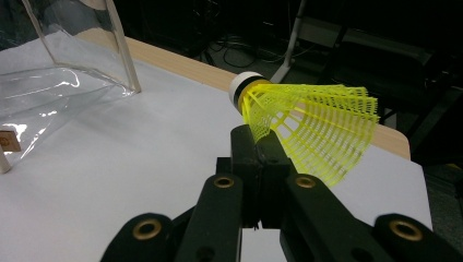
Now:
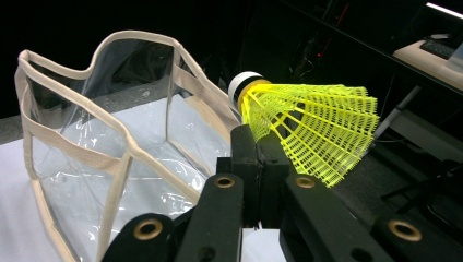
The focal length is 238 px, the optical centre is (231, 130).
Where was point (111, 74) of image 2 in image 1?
out of view
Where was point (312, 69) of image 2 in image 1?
[220, 10]
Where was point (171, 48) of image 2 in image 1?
out of view
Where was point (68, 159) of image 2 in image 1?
out of view
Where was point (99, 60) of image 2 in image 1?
out of view
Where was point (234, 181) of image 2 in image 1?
on the gripper
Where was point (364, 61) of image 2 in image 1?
out of view
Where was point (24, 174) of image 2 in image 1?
out of view
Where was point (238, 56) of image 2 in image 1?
[141, 14]
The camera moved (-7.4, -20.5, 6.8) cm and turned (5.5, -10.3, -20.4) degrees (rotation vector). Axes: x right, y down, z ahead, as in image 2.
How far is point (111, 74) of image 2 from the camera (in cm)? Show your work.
In image 1: out of view, so can't triangulate
Depth ≈ 33.8 cm
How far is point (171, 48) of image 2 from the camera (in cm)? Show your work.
In image 1: out of view, so can't triangulate
Depth ≈ 33.4 cm
